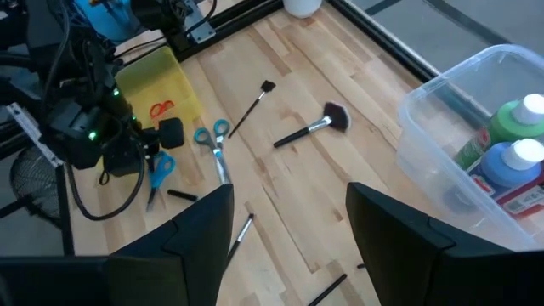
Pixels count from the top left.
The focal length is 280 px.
Input: From which side should air be blown at the green paint bottle near (516, 123) to move it away from the photo's middle, left or right?
Output: left
Input: Does the green paint bottle near (516, 123) fall inside the left half of the frame?
Output: no
Input: If this image were spun half a turn, would the gripper appear right of the blue paint bottle near (507, 168)?
Output: yes
Input: Which direction, left or right, would you tug the blue paint bottle near (507, 168) to get it nearer the middle of the image?
Output: left
